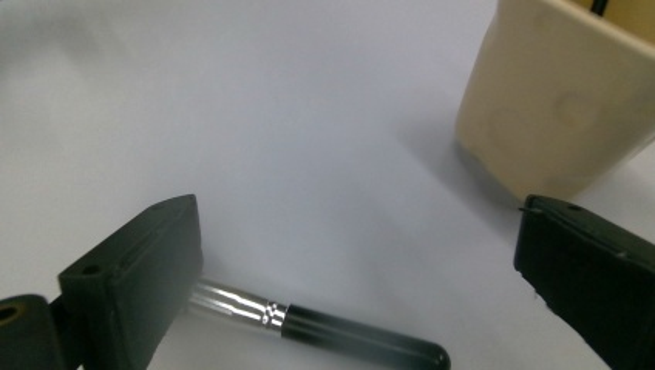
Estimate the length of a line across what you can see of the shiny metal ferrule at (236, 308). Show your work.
Actual span ≈ 1.5 cm
Opposite edges: (233, 319), (241, 291)
Apparent span = √((241 - 233)² + (319 - 291)²) = 29 px
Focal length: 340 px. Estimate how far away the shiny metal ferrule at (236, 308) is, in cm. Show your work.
Distance from the camera = focal length · actual span / apparent span = 340 · 1.5 / 29 = 17.6 cm
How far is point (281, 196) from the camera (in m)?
0.217
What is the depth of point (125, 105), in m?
0.274
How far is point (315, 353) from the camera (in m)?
0.168
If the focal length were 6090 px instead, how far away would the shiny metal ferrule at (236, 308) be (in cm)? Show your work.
Distance from the camera = focal length · actual span / apparent span = 6090 · 1.5 / 29 = 315.0 cm
